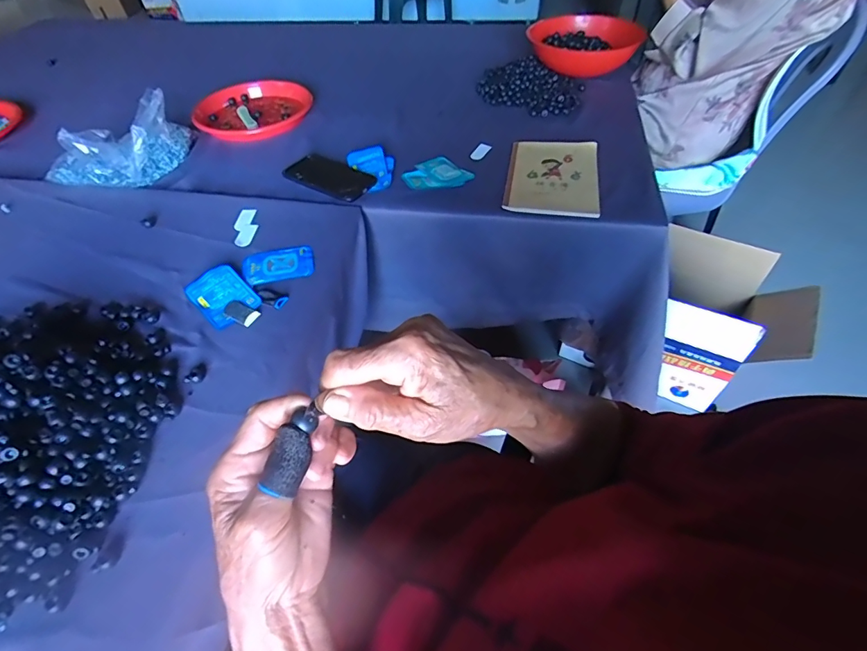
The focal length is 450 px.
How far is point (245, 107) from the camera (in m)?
0.90
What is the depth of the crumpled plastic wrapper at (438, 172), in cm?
76.3
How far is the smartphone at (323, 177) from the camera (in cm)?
76.3
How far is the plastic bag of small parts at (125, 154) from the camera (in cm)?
76.2
